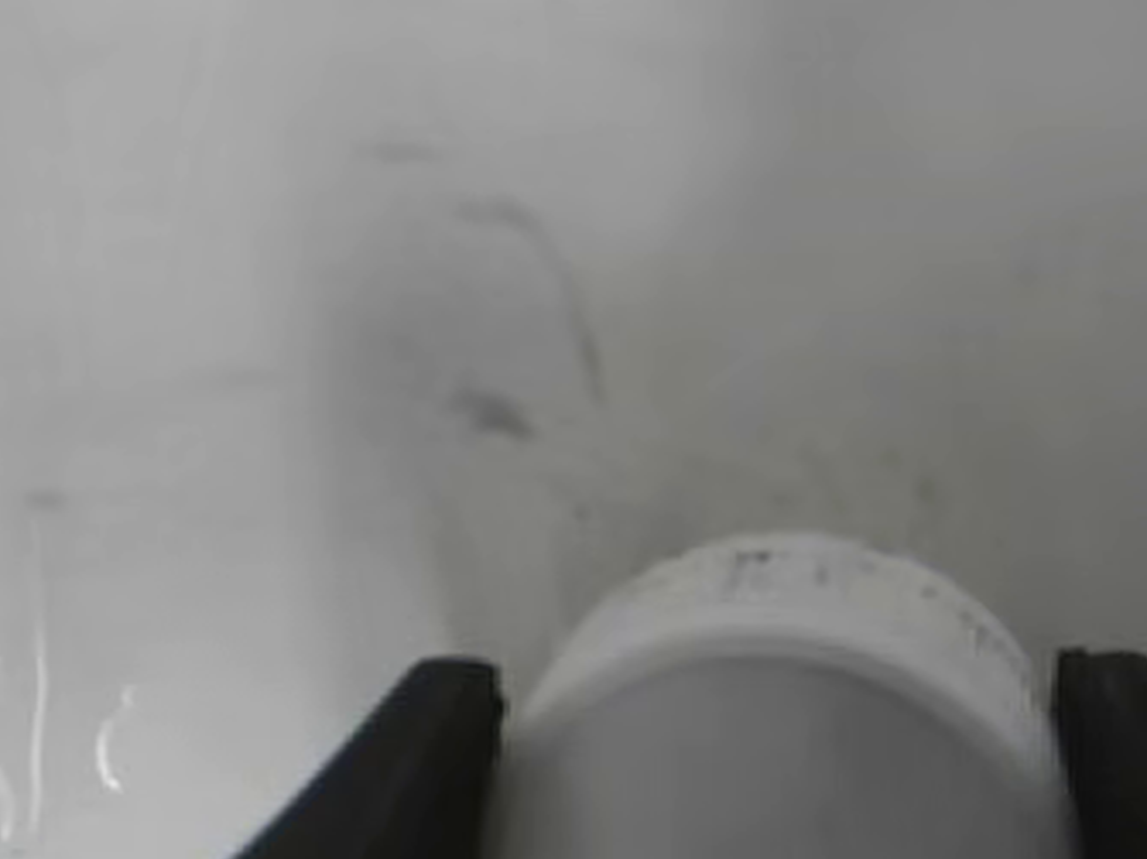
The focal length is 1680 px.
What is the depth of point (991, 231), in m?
0.120
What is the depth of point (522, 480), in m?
0.127
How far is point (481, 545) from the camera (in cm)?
12.9
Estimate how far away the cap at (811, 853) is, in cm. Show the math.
Real size ≈ 3.7 cm
Edges: (491, 853), (1069, 853)
Apparent size = 1069 − 491 = 578 px
Distance = focal length × real size / apparent size = 1680 × 3.7 / 578 = 10.8 cm
